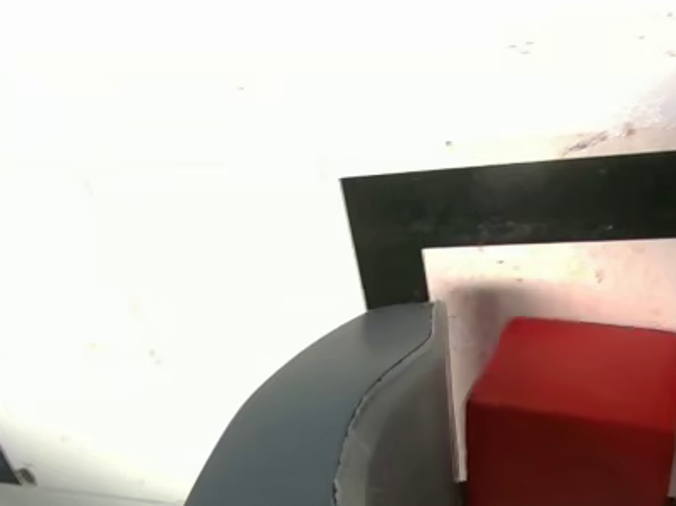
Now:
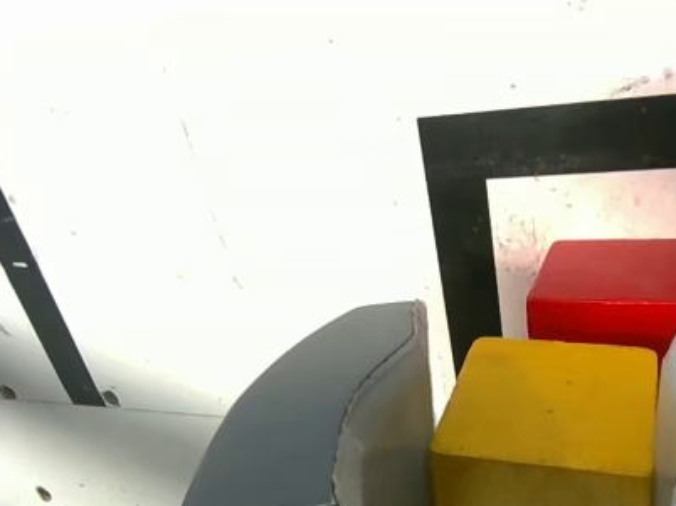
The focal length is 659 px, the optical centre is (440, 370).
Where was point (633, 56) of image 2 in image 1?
[587, 108]
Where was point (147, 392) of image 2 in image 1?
[65, 471]
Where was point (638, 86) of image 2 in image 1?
[594, 144]
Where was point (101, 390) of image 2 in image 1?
[16, 468]
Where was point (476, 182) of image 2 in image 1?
[411, 251]
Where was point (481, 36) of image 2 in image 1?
[408, 84]
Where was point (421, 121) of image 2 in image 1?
[345, 182]
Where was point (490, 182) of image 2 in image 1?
[426, 252]
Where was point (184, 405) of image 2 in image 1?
[105, 487]
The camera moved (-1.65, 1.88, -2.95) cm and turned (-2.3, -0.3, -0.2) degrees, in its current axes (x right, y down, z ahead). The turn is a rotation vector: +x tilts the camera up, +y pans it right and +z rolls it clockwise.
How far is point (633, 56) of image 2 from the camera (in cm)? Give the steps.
Same point in image 1: (587, 108)
Lens distortion: small
Corrected for the turn = (587, 108) rotated by (2.3, 0.3, 0.2) degrees = (594, 77)
Disparity in x = 594 - 633 = -39 px
Pixels from centre = 594 - 440 = 154 px
Depth = (focal length * move right - pixels from centre * move ahead) / disparity = (659 * (-1.65) - 154 * (-2.95)) / (-39) = (-1087.35 - (-454.3)) / (-39) = -633.05 / (-39) = 16.2 cm
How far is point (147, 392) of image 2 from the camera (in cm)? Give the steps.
Same point in image 1: (65, 471)
Lens distortion: small
Corrected for the turn = (65, 471) rotated by (2.3, 0.3, 0.2) degrees = (71, 443)
Disparity in x = 71 - 147 = -76 px
Pixels from centre = 71 - 440 = -369 px
Depth = (focal length * move right - pixels from centre * move ahead) / disparity = (659 * (-1.65) - (-369) * (-2.95)) / (-76) = (-1087.35 - 1088.55) / (-76) = -2175.9 / (-76) = 28.6 cm
